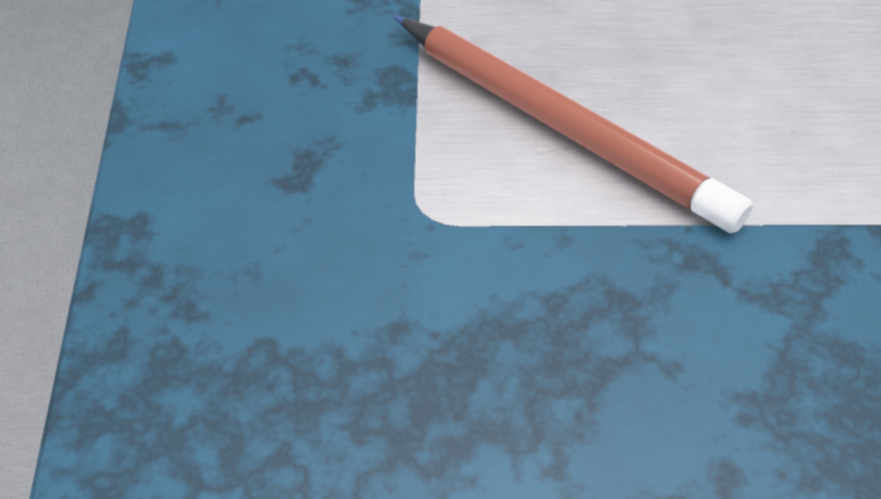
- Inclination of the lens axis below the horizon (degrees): 48
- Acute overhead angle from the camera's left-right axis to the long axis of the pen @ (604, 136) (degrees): 45
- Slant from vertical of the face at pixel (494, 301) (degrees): 90
